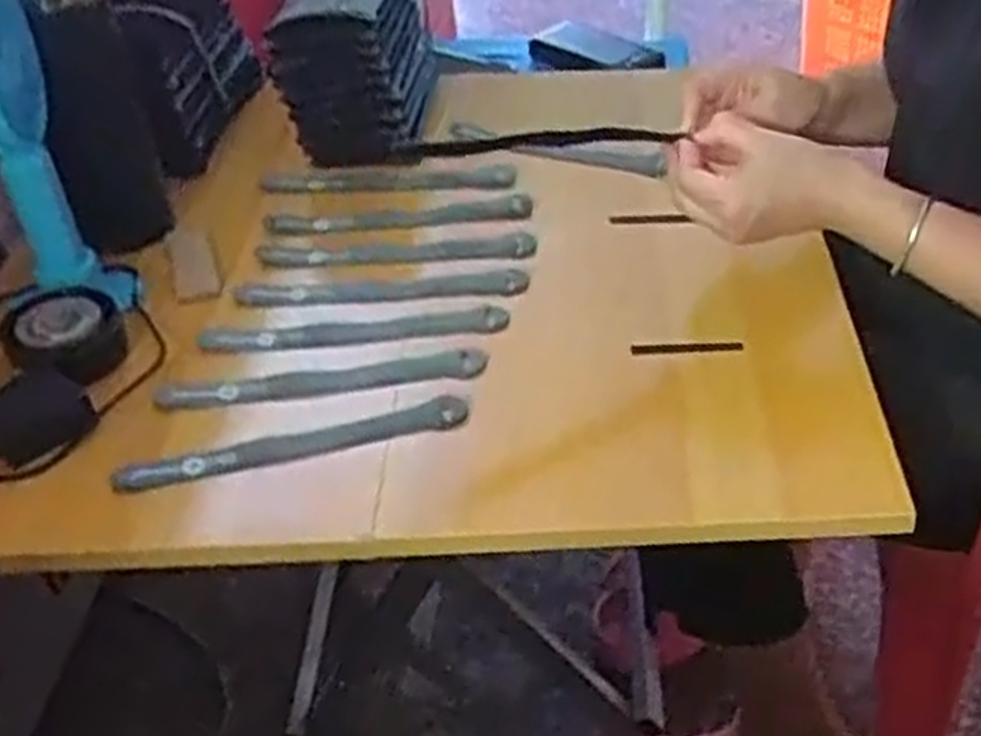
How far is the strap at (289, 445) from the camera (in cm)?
65.4
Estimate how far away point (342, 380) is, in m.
0.689
